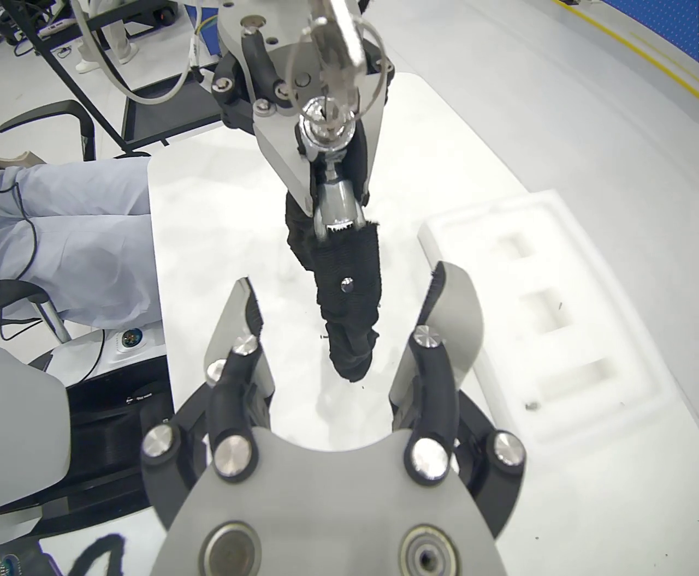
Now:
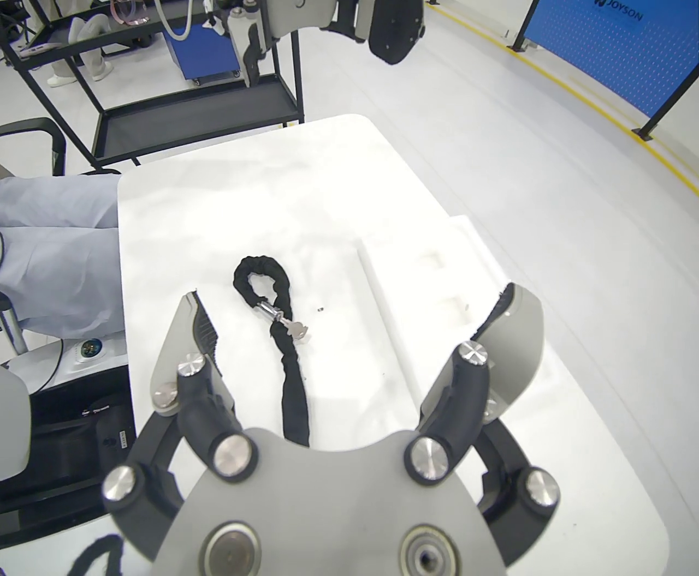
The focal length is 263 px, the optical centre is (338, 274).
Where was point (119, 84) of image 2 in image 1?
[146, 65]
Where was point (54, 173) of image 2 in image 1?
[85, 158]
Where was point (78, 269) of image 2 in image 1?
[113, 259]
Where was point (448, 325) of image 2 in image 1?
[533, 328]
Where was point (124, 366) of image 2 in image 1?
[163, 356]
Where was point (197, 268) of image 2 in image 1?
[236, 257]
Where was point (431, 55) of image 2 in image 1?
[472, 10]
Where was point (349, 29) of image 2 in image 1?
out of view
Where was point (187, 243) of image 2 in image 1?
[223, 229]
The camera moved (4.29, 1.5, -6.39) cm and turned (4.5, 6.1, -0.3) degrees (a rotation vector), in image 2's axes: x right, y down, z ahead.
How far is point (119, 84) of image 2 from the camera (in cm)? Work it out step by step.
Same point in image 1: (146, 65)
Lens distortion: too large to triangulate
Depth ~ 191.5 cm
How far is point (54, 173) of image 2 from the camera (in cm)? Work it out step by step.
Same point in image 1: (85, 158)
Lens distortion: too large to triangulate
Depth ~ 70.9 cm
